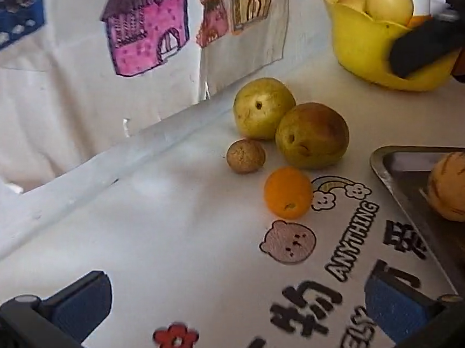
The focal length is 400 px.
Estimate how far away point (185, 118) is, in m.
0.331
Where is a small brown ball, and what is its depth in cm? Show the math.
Location: (245, 156)
Edge pixels: (226, 156), (265, 156)
Apparent size = 265 - 226 = 39 px
Real size ~ 3.0 cm
Depth = focal length * real size / apparent size = 400 * 3.0 / 39 = 30.8 cm
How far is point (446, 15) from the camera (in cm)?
12.8
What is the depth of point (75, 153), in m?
0.212
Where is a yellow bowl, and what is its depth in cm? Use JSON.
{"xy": [364, 40], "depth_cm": 44.0}
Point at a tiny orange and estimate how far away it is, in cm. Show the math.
Location: (287, 187)
Edge pixels: (288, 167), (288, 219)
Apparent size = 219 - 167 = 52 px
Real size ~ 3.4 cm
Depth = focal length * real size / apparent size = 400 * 3.4 / 52 = 26.2 cm
